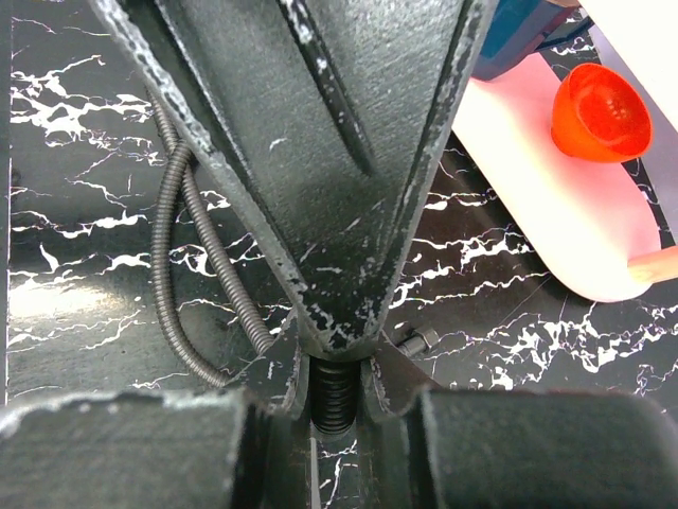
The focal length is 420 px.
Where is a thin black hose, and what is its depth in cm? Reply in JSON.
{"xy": [162, 266], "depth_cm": 31.6}
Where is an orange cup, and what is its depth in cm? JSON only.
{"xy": [599, 111], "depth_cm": 44.3}
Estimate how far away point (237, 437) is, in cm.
4.2
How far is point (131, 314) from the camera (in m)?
0.305
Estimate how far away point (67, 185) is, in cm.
31.8
